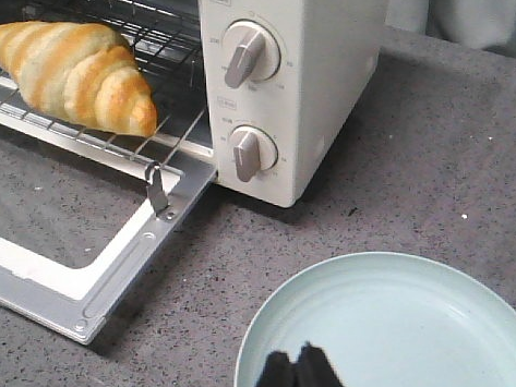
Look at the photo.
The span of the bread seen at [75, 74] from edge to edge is 65 mm.
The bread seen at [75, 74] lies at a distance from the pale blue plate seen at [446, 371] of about 309 mm.
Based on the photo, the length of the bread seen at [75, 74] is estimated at 94 mm.
